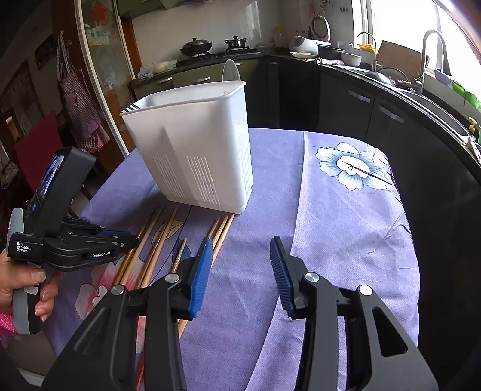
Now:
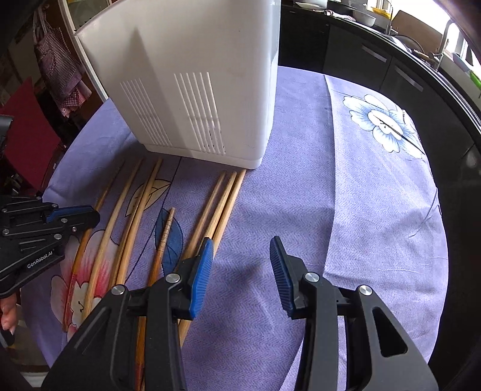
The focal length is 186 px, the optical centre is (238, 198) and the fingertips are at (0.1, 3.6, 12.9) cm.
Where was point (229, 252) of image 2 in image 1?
[221, 266]
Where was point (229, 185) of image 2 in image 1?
[223, 224]
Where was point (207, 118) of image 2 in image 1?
[207, 182]
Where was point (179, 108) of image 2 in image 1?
[190, 175]
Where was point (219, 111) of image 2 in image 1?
[214, 178]
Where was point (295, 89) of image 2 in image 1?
[277, 150]
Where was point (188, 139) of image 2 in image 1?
[196, 194]
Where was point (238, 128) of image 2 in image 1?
[226, 188]
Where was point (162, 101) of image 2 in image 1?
[180, 170]
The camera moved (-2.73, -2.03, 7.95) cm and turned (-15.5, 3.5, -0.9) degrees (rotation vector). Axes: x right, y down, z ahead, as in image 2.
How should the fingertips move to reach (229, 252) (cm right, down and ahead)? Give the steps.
In image 1: (221, 266)
Lens distortion: small
Corrected for the turn = (221, 266) rotated by (15.5, -3.5, 0.9) degrees = (210, 213)
Disparity in y = 213 − 252 = -39 px
Pixels from centre = 213 − 198 = 15 px
Depth = (focal length × move down − pixels from centre × move ahead) ÷ disparity = (186 × (-2.03) − 15 × 7.95) ÷ (-39) = (-377.58 − 119.25) ÷ (-39) = -496.83 ÷ (-39) = 12.7 cm
Right of the camera = (x − centre x) × depth ÷ focal length = (229 − 238) × 12.7 ÷ 186 = -0.6 cm
Down from the camera = (y − centre y) × depth ÷ focal length = (252 − 198) × 12.7 ÷ 186 = 3.7 cm
Offset = (right, down, depth) − fingertips = (-0.6, 3.7, 12.7) − (0.1, 3.6, 12.9) = (-0.7, 0.1, -0.2) cm
Between the fingers? yes
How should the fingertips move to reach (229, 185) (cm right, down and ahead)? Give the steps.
In image 1: (223, 224)
Lens distortion: small
Corrected for the turn = (223, 224) rotated by (15.5, -3.5, 0.9) degrees = (211, 173)
Disparity in x = 211 − 229 = -18 px
Pixels from centre = 211 − 238 = -27 px
Depth = (focal length × move right − pixels from centre × move ahead) ÷ disparity = (186 × (-2.73) − (-27) × 7.95) ÷ (-18) = (-507.78 − (-214.65)) ÷ (-18) = -293.13 ÷ (-18) = 16.3 cm
Right of the camera = (x − centre x) × depth ÷ focal length = (229 − 238) × 16.3 ÷ 186 = -0.8 cm
Down from the camera = (y − centre y) × depth ÷ focal length = (185 − 198) × 16.3 ÷ 186 = -1.1 cm
Offset = (right, down, depth) − fingertips = (-0.8, -1.1, 16.3) − (0.1, 3.6, 12.9) = (-0.9, -4.7, 3.4) cm
Between the fingers? no
